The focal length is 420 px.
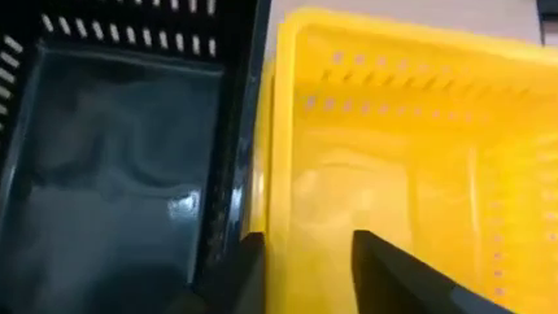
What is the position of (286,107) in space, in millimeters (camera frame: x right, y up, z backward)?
(2, 15, -126)

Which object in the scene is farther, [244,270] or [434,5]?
[434,5]

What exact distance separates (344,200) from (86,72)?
12.9 cm

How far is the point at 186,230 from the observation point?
7.04 inches

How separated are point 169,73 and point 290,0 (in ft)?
0.241

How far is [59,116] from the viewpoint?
0.183 meters

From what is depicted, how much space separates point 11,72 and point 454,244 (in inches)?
8.03

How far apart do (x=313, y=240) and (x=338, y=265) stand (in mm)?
15

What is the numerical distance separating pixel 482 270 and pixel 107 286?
163 mm

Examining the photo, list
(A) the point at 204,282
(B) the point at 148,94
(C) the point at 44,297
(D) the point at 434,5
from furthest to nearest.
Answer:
(D) the point at 434,5 → (B) the point at 148,94 → (C) the point at 44,297 → (A) the point at 204,282

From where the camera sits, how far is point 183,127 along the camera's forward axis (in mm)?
189

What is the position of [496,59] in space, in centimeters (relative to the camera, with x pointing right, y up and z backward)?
(7.5, 3.4, -14.7)

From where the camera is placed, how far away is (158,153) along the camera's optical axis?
0.611 ft

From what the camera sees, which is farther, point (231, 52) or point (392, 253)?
point (231, 52)

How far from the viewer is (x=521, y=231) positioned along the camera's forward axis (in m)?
0.176

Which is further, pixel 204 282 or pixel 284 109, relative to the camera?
pixel 284 109

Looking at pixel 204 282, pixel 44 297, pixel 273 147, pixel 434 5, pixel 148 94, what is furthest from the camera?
pixel 434 5

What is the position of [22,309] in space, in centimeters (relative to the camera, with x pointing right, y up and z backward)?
(-10.3, -6.1, -16.2)

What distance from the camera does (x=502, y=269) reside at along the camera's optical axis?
18.2cm

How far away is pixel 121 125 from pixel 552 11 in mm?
267

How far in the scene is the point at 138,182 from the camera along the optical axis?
7.18 inches

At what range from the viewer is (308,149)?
186mm

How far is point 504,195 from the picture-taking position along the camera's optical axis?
187 millimetres
